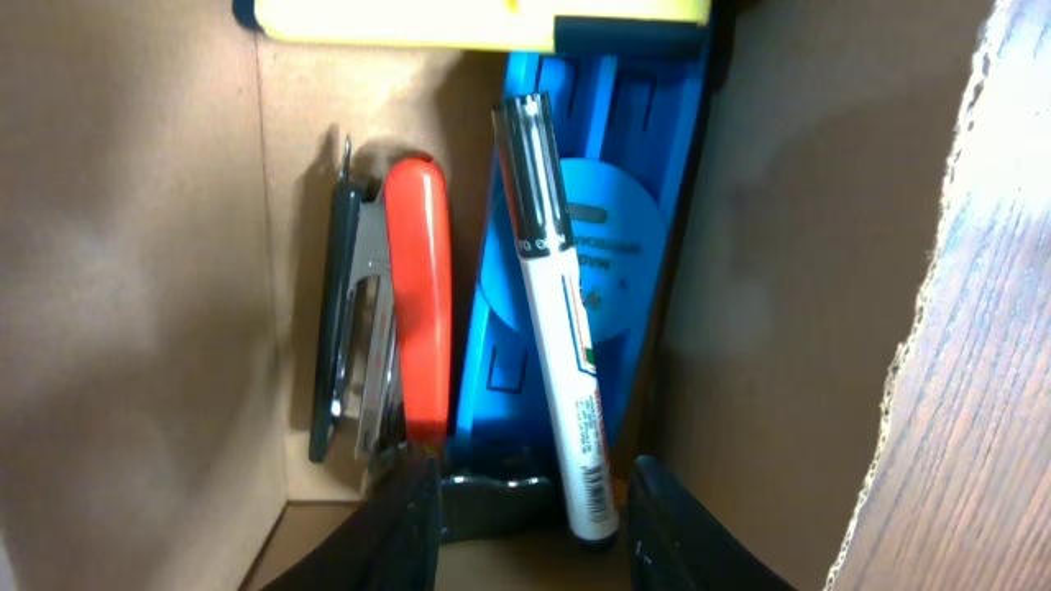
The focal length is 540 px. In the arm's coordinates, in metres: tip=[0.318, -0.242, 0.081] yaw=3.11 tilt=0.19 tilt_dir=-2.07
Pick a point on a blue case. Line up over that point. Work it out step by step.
Blue case: pixel (626, 100)
Going straight down, the gripper lands at: (507, 344)
Error right in the image ≈ 0.030 m
Error up in the image ≈ 0.069 m
Image right, in the arm's axes = (cos(yaw), sin(yaw)) = (cos(3.11), sin(3.11)) = (-1.000, 0.032)
Image up, in the arm's axes = (-sin(yaw), cos(yaw)) = (-0.032, -1.000)
Move = error right * image right + error up * image up = 0.030 * (-1.000, 0.032) + 0.069 * (-0.032, -1.000) = (-0.032, -0.068) m
Target = tip + move = (0.318, -0.242) + (-0.032, -0.068) = (0.286, -0.310) m
Length of the move = sqrt((-0.032)^2 + (-0.068)^2) = 0.075 m
Lined up before the move (within 0.02 m)? 0.075 >= 0.02, so no
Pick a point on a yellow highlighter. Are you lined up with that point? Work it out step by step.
Yellow highlighter: pixel (654, 27)
Going straight down, the gripper lands at: (507, 344)
Error right in the image ≈ 0.030 m
Error up in the image ≈ 0.083 m
Image right, in the arm's axes = (cos(yaw), sin(yaw)) = (cos(3.11), sin(3.11)) = (-1.000, 0.032)
Image up, in the arm's axes = (-sin(yaw), cos(yaw)) = (-0.032, -1.000)
Move = error right * image right + error up * image up = 0.030 * (-1.000, 0.032) + 0.083 * (-0.032, -1.000) = (-0.033, -0.082) m
Target = tip + move = (0.318, -0.242) + (-0.033, -0.082) = (0.285, -0.324) m
Length of the move = sqrt((-0.033)^2 + (-0.082)^2) = 0.088 m
Lined up (within 0.02 m)? 0.088 >= 0.02, so no
